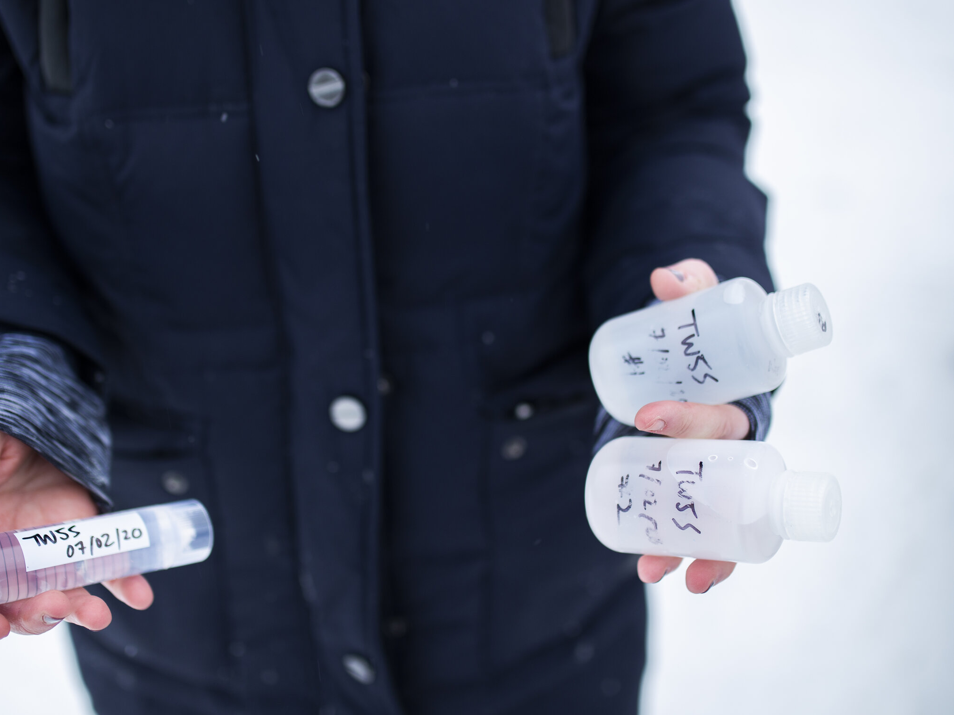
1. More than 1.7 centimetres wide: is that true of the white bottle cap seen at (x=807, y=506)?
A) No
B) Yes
B
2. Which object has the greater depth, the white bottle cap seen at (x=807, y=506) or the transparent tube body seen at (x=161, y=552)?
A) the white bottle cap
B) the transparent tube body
B
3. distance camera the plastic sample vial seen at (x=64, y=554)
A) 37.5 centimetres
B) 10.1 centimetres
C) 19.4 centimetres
A
